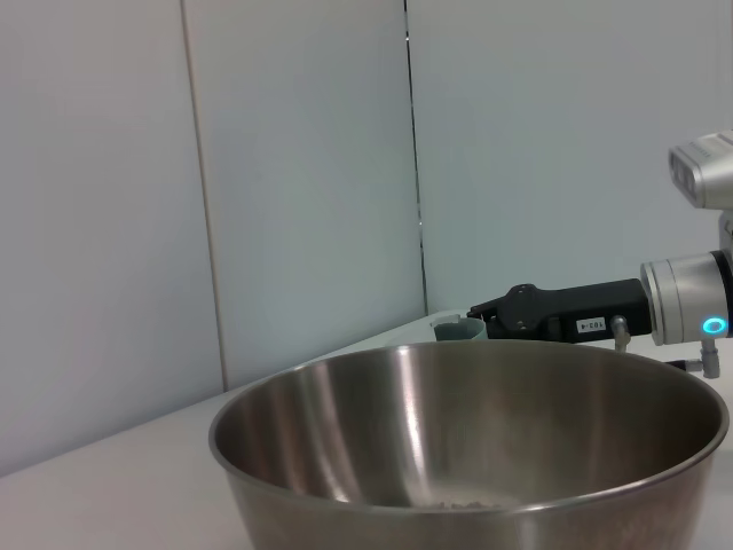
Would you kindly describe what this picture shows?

A large shiny metal bowl stands on a pale surface in front of light-coloured panels, with a silver and black robot arm reaching in from the right near a small greenish container.

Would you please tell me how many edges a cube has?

A cube has 12 edges.

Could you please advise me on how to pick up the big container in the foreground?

Grip it firmly by the rim.

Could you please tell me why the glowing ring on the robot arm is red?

It's actually blue, not red.

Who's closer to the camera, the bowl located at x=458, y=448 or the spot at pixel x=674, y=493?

The spot at pixel x=674, y=493.

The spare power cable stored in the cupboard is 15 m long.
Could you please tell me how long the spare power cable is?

The spare power cable is 15 m long.

